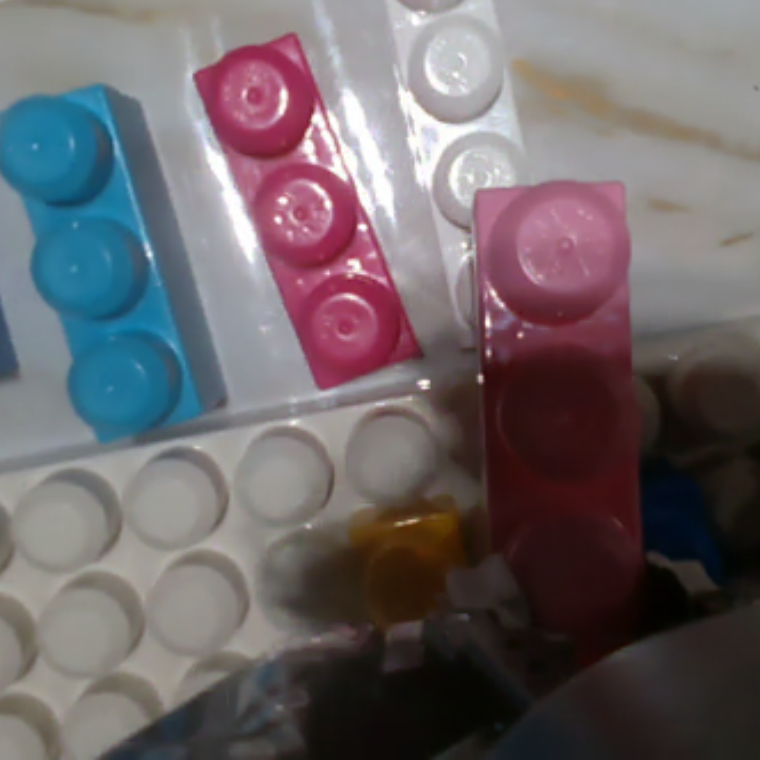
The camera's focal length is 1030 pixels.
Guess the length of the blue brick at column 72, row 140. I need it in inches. Estimated 3.5 inches.
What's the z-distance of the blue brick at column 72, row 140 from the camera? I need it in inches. Roughly 10.4 inches.
